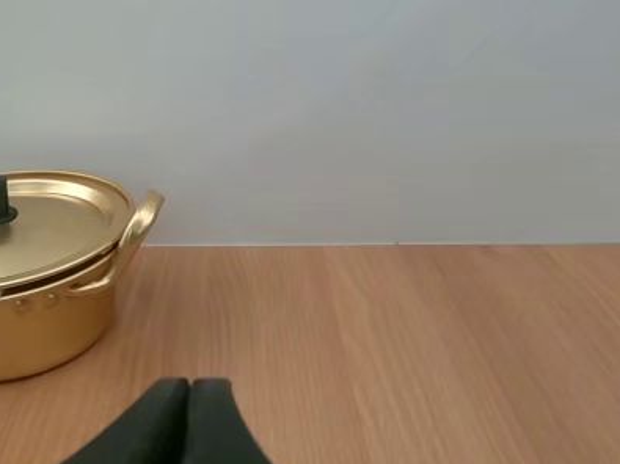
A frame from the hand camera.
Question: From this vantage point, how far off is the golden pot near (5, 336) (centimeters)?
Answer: The golden pot near (5, 336) sits about 31.1 cm away.

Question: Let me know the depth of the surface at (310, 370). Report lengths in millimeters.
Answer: It's roughly 359 mm from the lens.

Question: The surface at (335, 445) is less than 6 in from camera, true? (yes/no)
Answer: No

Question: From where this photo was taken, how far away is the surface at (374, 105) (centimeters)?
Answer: Around 45.6 cm.

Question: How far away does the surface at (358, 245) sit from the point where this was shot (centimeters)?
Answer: 50.9 cm from the camera.

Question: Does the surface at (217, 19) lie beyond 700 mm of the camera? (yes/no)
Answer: No

